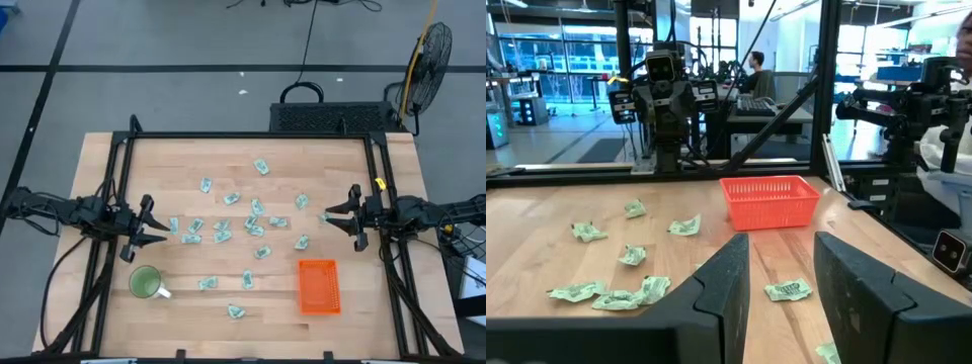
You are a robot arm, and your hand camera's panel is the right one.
Question: Would moving the gripper 160 mm in its pointing direction leave it still before the orange tray at pixel (770,202)?
(A) No (B) Yes
Answer: B

